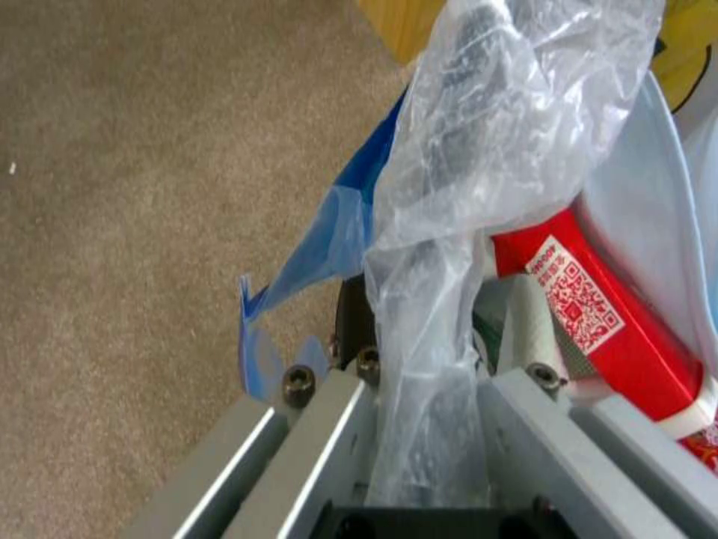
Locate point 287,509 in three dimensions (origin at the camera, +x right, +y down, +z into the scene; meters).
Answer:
(-0.012, 0.030, 0.061)

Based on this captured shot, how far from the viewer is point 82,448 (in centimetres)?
37.7

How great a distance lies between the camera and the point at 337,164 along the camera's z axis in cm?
53.1

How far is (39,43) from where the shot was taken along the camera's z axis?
526 mm

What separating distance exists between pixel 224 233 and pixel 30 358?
23.0 cm

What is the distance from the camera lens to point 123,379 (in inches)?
15.82

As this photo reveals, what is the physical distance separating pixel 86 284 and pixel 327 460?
478 mm

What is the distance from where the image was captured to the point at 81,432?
38.1 cm

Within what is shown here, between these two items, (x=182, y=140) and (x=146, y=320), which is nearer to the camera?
(x=146, y=320)

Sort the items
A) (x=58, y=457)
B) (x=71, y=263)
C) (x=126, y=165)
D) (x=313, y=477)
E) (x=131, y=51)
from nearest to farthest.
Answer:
(x=313, y=477), (x=58, y=457), (x=71, y=263), (x=126, y=165), (x=131, y=51)

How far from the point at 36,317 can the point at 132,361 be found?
4.63 inches

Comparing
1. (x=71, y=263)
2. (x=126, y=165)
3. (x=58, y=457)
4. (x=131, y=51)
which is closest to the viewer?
(x=58, y=457)

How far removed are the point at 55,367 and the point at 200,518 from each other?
45.6cm

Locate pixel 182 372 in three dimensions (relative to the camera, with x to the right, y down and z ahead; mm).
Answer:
(-200, 85, 413)

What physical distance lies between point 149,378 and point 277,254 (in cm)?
18.0

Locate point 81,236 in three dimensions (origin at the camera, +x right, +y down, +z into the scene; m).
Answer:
(-0.343, -0.034, 0.446)

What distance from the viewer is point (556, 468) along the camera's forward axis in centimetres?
6.8

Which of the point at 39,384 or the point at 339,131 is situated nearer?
the point at 39,384

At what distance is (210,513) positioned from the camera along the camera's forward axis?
0.213 feet

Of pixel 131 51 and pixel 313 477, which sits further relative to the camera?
pixel 131 51

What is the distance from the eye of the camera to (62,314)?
1.361 feet

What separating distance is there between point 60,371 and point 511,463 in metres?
0.482

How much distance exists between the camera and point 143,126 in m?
0.506
